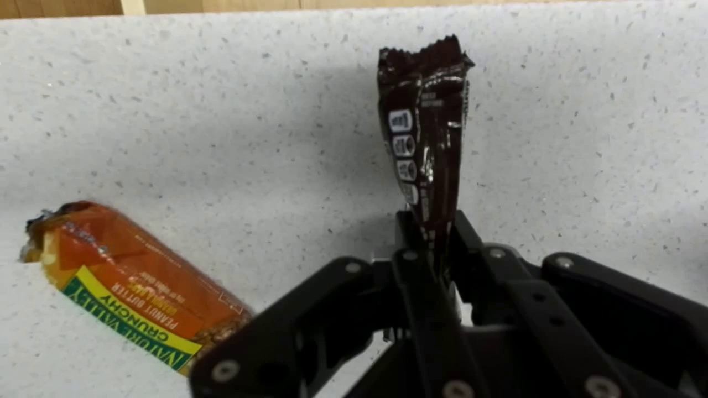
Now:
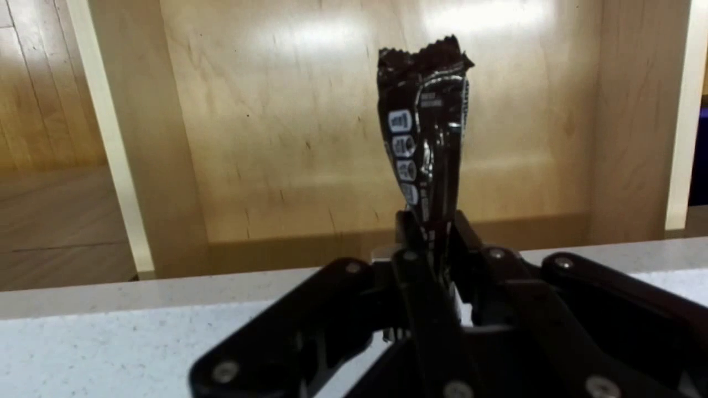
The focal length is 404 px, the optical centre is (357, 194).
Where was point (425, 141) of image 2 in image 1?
moved
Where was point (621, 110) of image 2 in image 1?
out of view
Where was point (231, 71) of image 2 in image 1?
out of view
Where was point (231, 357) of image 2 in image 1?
on the gripper
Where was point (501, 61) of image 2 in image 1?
out of view
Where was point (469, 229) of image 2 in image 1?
on the gripper
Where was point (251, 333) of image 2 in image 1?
on the gripper
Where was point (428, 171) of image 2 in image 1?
moved
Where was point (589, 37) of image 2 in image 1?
out of view
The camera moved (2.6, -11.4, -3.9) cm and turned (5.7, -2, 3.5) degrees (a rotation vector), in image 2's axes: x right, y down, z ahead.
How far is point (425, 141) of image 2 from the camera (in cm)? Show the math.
In image 1: it moved, so can't triangulate
Depth by eye ≈ 13.7 cm
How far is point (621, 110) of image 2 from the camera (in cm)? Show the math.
In image 1: out of view, so can't triangulate
Depth by eye ≈ 29.7 cm
